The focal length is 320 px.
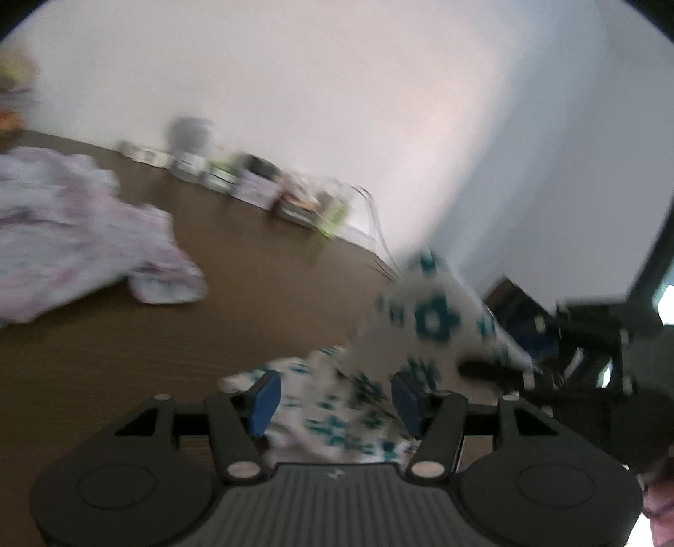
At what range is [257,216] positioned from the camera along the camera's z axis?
589mm

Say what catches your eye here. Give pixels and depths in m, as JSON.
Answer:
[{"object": "brown table", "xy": [127, 358], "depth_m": 0.181}]

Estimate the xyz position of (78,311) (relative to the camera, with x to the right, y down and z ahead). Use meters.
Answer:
(-0.195, 0.008, 0.177)

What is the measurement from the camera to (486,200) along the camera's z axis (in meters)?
1.00

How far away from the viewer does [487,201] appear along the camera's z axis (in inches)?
39.72

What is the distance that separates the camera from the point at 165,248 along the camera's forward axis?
0.27m

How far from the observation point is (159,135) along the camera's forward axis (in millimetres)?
520

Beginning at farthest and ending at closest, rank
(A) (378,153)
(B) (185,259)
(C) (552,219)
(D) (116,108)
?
(C) (552,219)
(A) (378,153)
(D) (116,108)
(B) (185,259)

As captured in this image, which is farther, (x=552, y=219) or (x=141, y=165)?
(x=552, y=219)

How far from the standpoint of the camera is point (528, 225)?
1.12 metres

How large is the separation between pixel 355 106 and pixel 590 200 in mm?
1031

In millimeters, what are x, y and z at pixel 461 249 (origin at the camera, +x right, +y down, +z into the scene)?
(487, -194, 1105)

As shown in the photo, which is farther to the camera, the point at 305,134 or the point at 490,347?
the point at 305,134

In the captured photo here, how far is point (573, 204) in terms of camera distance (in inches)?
37.91

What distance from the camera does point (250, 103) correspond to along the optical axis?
565mm

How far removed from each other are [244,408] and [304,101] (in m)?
0.71

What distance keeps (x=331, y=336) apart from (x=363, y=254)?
0.46 metres

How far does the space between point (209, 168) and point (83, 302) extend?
49.1 centimetres
